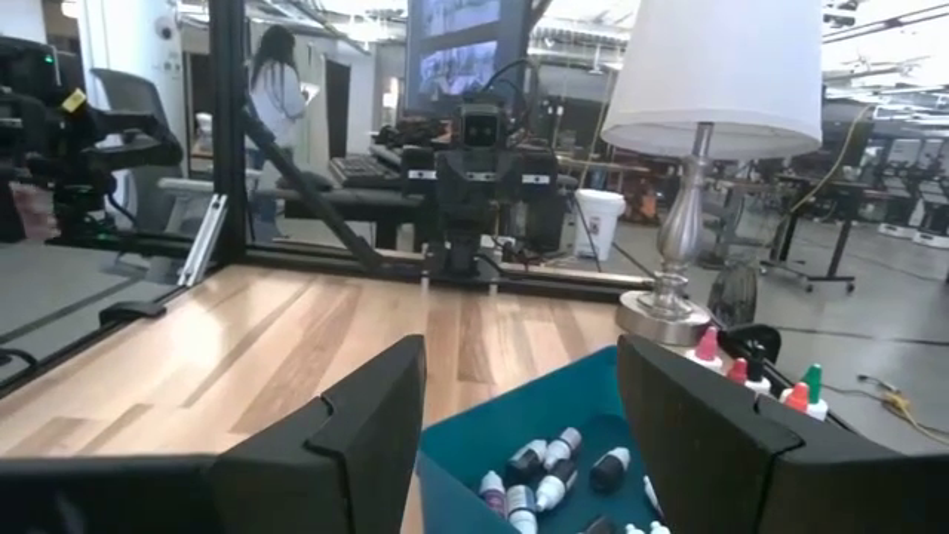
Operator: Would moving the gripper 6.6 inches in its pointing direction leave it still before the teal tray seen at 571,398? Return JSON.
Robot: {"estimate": true}
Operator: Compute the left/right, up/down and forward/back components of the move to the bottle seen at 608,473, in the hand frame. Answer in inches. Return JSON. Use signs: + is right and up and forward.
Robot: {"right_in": 3.4, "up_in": -8.2, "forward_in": 7.2}
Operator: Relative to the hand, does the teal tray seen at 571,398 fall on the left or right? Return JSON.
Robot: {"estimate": "right"}
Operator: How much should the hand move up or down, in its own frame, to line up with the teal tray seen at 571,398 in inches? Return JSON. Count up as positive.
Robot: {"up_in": -7.6}
